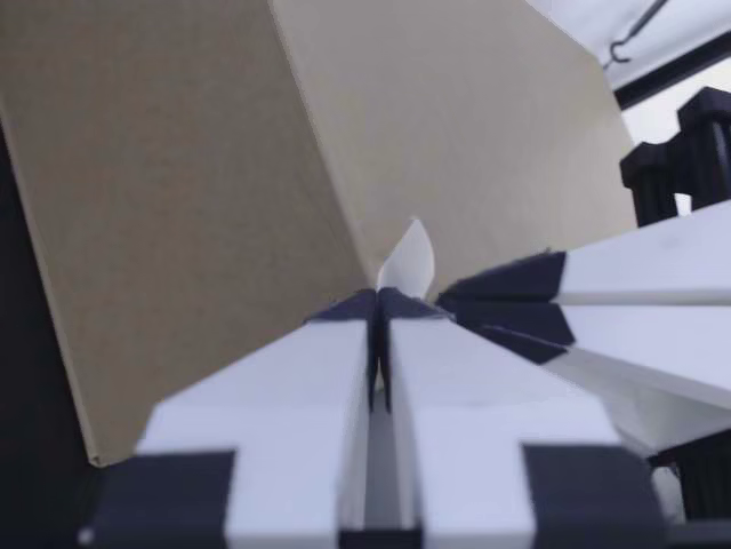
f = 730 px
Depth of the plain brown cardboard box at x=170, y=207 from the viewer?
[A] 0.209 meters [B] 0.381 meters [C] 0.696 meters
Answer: A
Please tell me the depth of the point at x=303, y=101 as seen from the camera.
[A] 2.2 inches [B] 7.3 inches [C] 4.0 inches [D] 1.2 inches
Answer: B
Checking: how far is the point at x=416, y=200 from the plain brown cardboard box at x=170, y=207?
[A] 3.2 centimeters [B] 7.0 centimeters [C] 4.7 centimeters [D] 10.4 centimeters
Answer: B
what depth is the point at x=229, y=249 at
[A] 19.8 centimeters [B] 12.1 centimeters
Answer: A
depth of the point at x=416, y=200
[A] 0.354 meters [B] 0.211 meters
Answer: B
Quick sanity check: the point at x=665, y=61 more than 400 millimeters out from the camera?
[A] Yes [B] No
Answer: A
